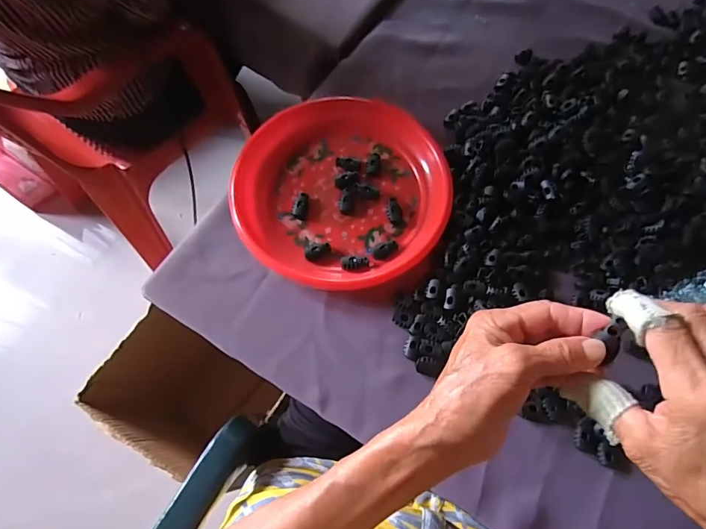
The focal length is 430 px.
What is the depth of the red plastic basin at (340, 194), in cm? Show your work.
Endpoints: (228, 193), (453, 193)
Physical size ~ 24.2 cm
Apparent size = 453 - 228 = 225 px
Depth = focal length * physical size / apparent size = 430 * 24.2 / 225 = 46.2 cm
